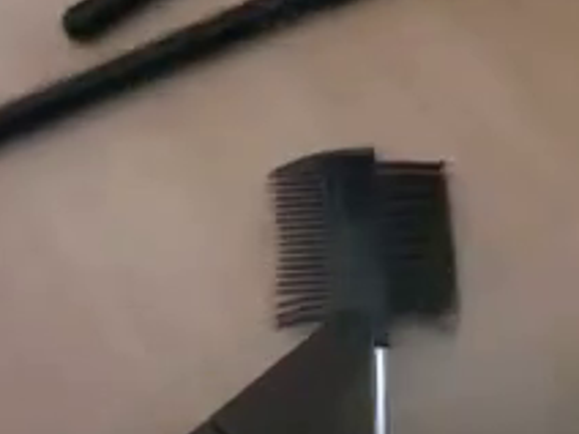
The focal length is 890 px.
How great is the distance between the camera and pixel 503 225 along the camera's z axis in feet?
0.408

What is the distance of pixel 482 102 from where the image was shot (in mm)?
132

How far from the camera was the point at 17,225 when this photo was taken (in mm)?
135

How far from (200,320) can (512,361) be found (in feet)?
0.141

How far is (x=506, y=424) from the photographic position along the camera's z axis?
11.5 cm

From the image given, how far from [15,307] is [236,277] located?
0.103 ft

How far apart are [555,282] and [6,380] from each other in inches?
3.01

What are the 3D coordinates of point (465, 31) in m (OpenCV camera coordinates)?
(0.028, -0.029, 0.136)

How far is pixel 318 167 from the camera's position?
0.128 m

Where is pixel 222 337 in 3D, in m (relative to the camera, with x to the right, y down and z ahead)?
(-0.009, 0.016, 0.124)

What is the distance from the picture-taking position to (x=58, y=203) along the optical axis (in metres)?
0.136

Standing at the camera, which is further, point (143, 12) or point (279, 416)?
point (143, 12)

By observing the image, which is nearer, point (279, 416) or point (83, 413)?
point (279, 416)

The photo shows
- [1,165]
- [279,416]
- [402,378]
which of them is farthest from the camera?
[1,165]

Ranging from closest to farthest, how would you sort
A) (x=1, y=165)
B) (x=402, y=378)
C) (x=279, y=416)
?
1. (x=279, y=416)
2. (x=402, y=378)
3. (x=1, y=165)

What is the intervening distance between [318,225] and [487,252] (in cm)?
2.4

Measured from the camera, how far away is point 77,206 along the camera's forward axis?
0.135 meters

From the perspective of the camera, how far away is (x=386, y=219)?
0.124 metres

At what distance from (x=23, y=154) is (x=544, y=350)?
0.269 ft

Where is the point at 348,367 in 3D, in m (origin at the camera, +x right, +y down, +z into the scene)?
(0.006, 0.015, 0.086)

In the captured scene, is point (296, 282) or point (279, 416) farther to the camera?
point (296, 282)

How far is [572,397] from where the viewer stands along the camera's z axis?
4.52 inches

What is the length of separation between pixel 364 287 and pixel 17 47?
0.069 meters
